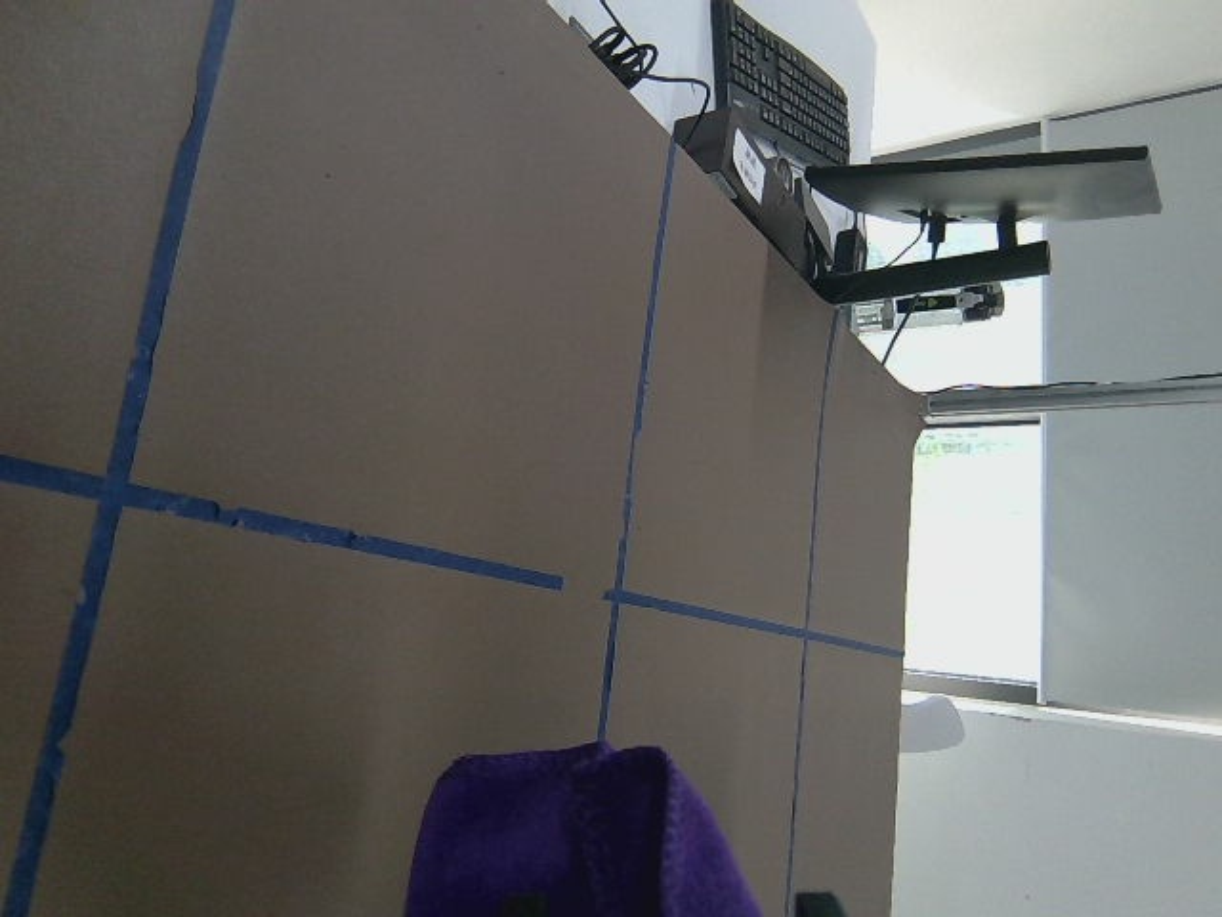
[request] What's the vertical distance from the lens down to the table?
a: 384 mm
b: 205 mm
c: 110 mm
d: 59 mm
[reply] a
